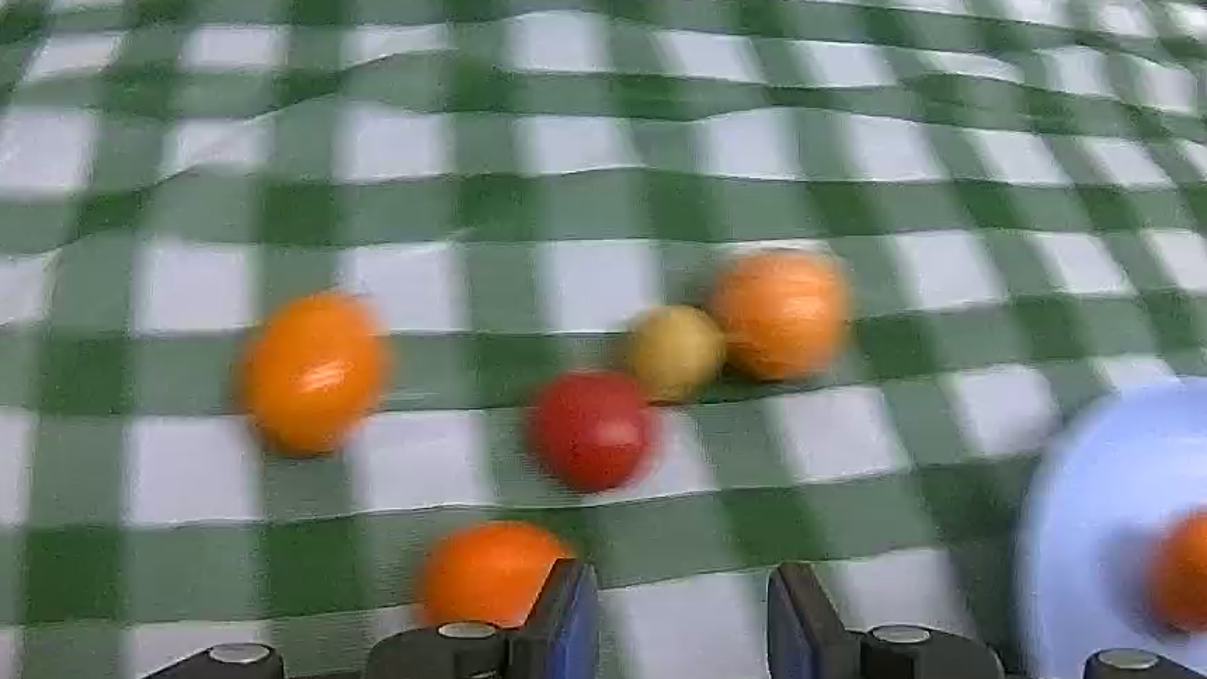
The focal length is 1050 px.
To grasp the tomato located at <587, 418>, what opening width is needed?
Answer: approx. 0.033 m
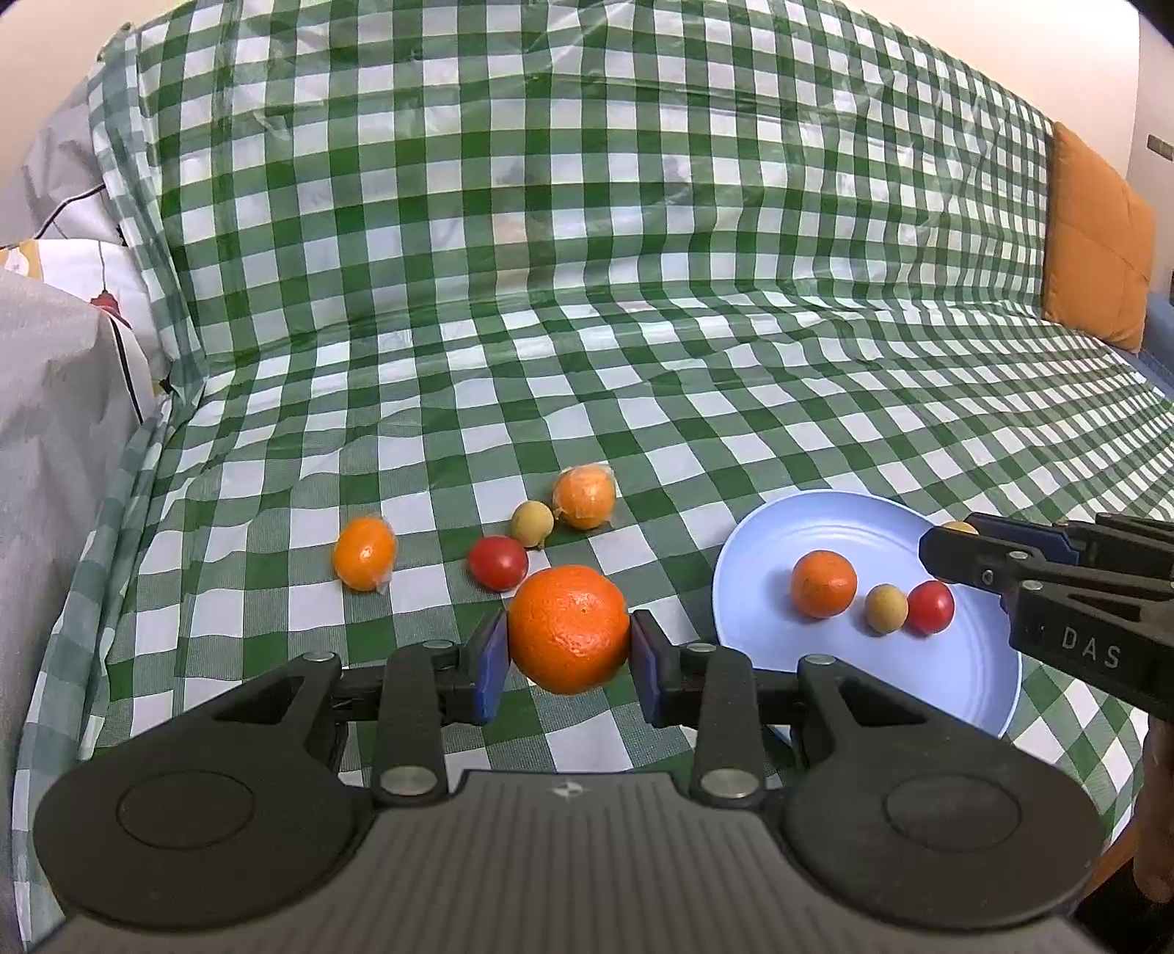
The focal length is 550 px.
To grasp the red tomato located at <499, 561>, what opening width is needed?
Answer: approx. 0.034 m
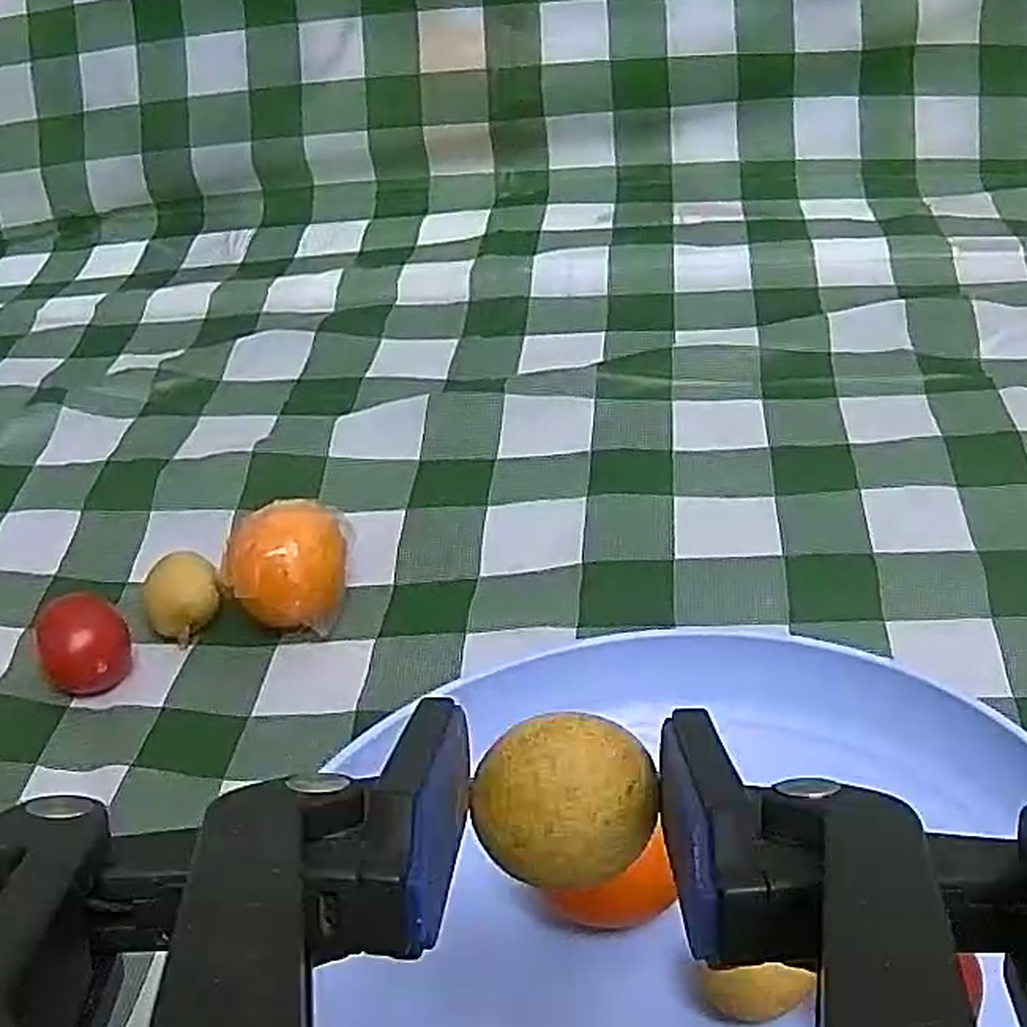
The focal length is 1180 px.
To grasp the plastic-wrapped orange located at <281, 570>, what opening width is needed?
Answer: approx. 0.039 m
